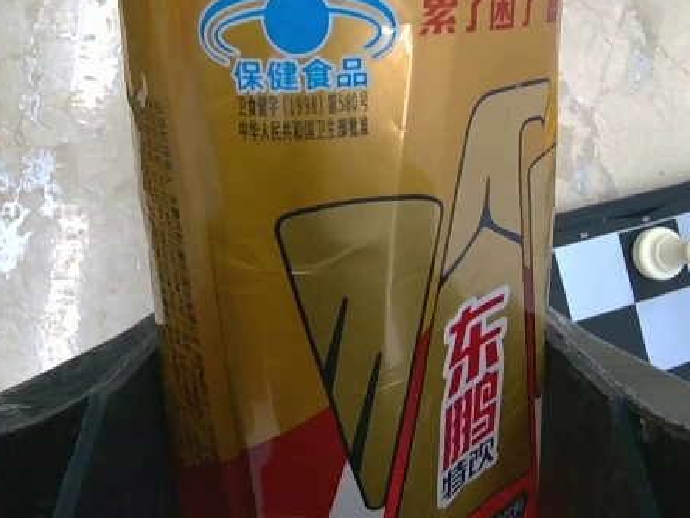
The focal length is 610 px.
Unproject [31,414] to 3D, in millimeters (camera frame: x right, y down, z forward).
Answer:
(-38, 19, 77)

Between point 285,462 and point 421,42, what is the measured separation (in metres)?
0.057

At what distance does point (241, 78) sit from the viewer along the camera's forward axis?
0.063 m

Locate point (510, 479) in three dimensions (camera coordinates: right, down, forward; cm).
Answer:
(2.8, 3.7, 10.4)

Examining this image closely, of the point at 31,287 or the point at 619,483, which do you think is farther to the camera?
the point at 31,287

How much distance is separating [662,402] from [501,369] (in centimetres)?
2.3

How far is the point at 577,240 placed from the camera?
0.948ft

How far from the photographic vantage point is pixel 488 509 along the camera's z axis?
103mm

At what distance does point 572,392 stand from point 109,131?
0.233 metres

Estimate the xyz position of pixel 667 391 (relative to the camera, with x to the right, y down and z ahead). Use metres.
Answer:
(0.044, 0.018, 0.083)

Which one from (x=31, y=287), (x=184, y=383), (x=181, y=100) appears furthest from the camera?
(x=31, y=287)

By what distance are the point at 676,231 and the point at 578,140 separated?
6.7cm

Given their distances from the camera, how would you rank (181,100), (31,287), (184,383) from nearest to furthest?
(181,100), (184,383), (31,287)

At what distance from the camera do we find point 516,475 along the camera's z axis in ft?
0.346

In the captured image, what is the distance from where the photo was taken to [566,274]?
0.941 feet

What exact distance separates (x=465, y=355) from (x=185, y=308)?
0.127 feet

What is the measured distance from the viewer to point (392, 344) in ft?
0.254

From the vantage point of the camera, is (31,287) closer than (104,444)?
No

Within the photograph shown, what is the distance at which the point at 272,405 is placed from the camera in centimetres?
8.0

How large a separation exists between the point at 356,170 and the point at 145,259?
22.1 centimetres

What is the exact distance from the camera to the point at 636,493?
0.076 m

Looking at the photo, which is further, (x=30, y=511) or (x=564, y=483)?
(x=564, y=483)

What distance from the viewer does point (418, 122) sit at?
68 mm
